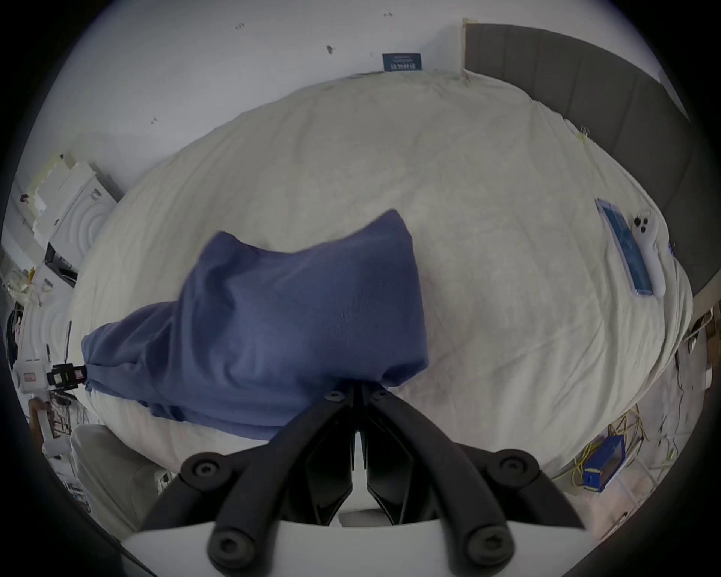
Tell me how far into the scene the spot at x=194, y=260 sits, measured from the camera. In centimeters, please.
~21.3 centimetres
Tell me how far into the scene the spot at x=497, y=406 sits, measured from the camera. In centimeters, please.
~11.1 centimetres
Tell me how far into the scene the spot at x=519, y=407 sits, measured from the camera. In centimeters, please.
~10.6 centimetres
Tell me how far into the scene the spot at x=446, y=292 sits, measured from the camera. In centimeters, please.
~15.1 centimetres
Tell me how far into the scene the spot at x=481, y=164 sits, measured from the camera. In centimeters, please.
~20.5 centimetres
Tell me how far into the scene the spot at x=488, y=290 sits, measured from the camera. In centimeters, please.
~14.5 centimetres
What distance is the spot at x=458, y=210 from the camera at in centimeters?
~18.1 centimetres
